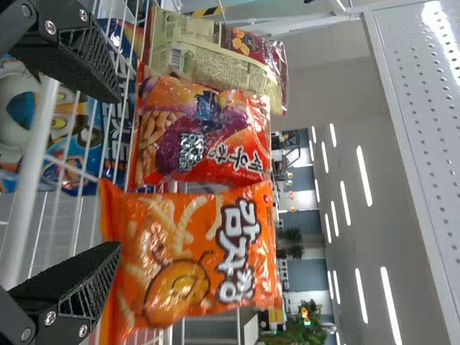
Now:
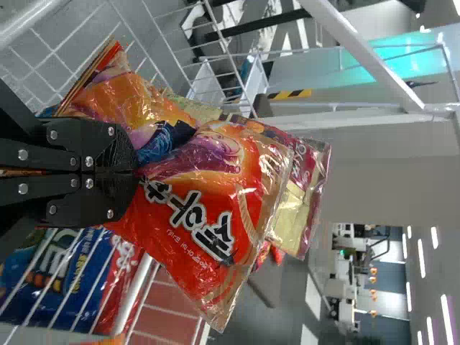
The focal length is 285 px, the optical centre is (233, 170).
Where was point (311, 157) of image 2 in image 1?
[275, 51]
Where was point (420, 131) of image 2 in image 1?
[323, 40]
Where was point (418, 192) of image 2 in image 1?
[324, 95]
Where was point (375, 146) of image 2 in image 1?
[289, 57]
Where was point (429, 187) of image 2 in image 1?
[332, 89]
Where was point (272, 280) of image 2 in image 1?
hidden
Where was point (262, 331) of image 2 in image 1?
hidden
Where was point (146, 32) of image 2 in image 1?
out of view
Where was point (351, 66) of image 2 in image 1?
out of view
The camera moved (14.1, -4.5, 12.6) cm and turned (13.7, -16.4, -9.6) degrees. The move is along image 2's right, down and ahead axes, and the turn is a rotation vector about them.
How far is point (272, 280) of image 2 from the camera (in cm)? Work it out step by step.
Same point in image 1: hidden, so can't triangulate
Depth by eye ≈ 133.6 cm
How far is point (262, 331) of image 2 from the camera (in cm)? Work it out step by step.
Same point in image 1: hidden, so can't triangulate
Depth by eye ≈ 326.3 cm
